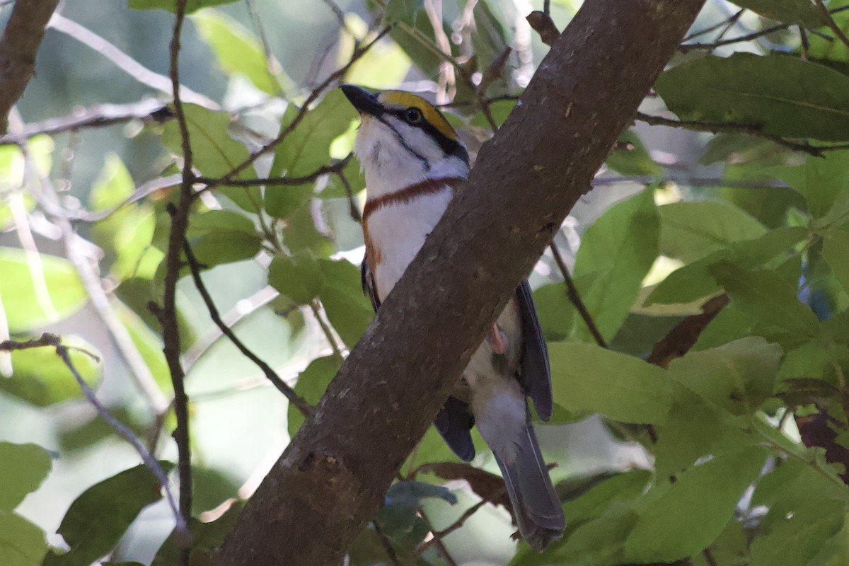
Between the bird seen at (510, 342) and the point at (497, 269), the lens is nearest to the point at (497, 269).
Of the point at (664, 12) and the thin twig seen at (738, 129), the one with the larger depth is the thin twig seen at (738, 129).
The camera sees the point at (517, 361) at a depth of 19.4 in.
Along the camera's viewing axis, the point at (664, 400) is 14.7 in out.
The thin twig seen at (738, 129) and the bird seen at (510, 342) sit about 5.1 in from each other.
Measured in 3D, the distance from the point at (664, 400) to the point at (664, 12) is 4.3 in.
